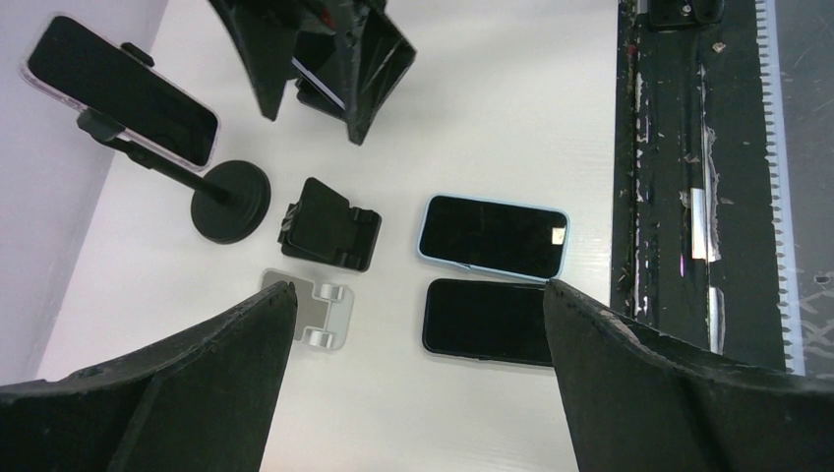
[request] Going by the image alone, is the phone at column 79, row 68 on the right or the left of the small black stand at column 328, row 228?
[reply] left
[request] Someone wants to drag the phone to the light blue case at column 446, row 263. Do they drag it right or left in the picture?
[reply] right
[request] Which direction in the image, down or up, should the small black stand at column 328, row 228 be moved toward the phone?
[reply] up
